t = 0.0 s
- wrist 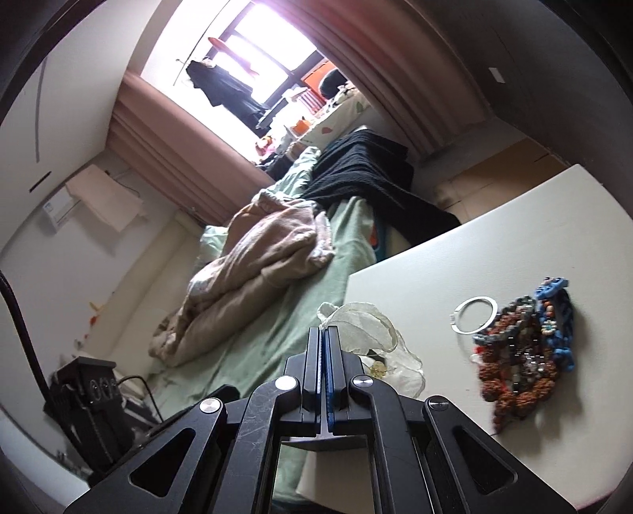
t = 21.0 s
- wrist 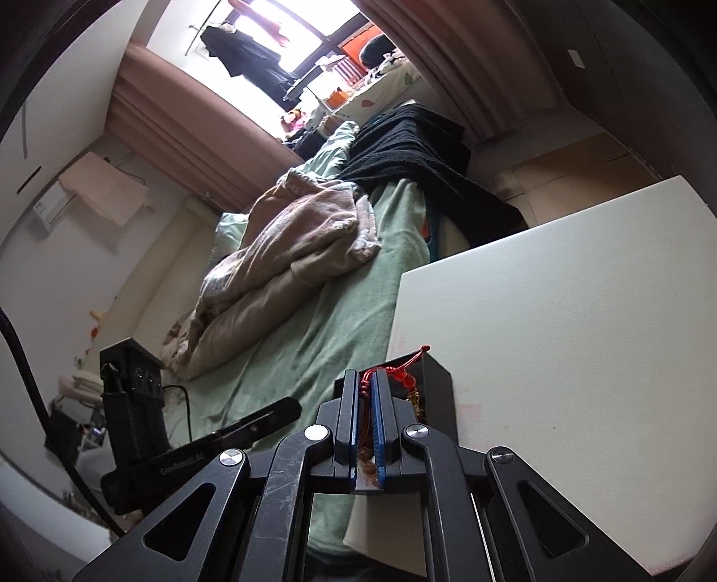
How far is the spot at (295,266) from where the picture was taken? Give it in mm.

I'd say 521 millimetres.

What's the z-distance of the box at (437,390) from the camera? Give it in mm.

The box at (437,390) sits about 212 millimetres away.

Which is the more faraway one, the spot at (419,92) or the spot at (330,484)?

I think the spot at (419,92).

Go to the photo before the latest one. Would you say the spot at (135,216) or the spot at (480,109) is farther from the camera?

That would be the spot at (135,216).

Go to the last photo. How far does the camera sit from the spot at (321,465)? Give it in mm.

About 74 millimetres.

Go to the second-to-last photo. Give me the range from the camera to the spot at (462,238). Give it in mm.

The spot at (462,238) sits about 288 millimetres away.

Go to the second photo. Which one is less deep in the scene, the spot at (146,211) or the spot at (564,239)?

It looks like the spot at (564,239) is nearer.

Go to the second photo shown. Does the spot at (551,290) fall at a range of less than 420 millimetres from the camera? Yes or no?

Yes.

